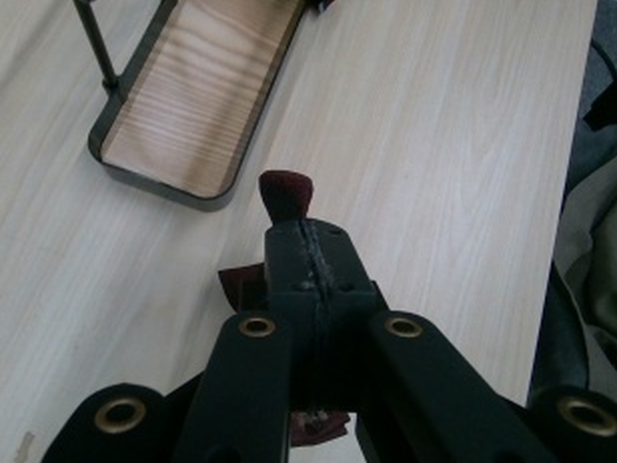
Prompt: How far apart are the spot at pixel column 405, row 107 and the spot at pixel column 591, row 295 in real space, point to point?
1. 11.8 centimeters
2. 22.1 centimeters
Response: 2

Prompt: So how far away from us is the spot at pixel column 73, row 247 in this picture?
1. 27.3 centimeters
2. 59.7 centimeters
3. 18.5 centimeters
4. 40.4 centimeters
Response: 1

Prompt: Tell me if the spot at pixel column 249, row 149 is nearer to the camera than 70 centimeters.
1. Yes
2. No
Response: 1

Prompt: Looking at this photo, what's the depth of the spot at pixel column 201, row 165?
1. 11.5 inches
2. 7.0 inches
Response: 1

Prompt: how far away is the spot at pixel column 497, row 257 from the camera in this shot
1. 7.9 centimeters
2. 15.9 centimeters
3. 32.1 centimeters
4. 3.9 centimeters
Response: 3

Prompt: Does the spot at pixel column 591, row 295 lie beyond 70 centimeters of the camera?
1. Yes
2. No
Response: 2

